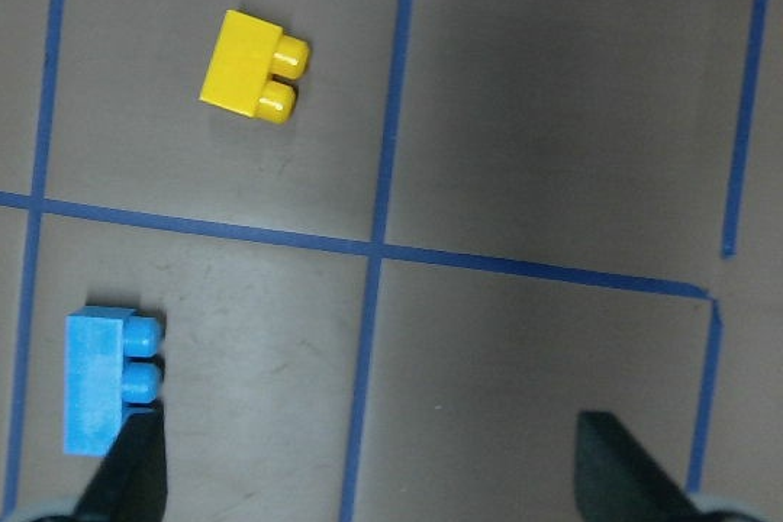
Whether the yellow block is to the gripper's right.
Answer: no
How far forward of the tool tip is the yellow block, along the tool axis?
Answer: The along-axis distance from the fingertips to the yellow block works out to 29.1 cm.
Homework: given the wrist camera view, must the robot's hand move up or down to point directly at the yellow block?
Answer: In the gripper's camera frame, the direction toward the yellow block is up.
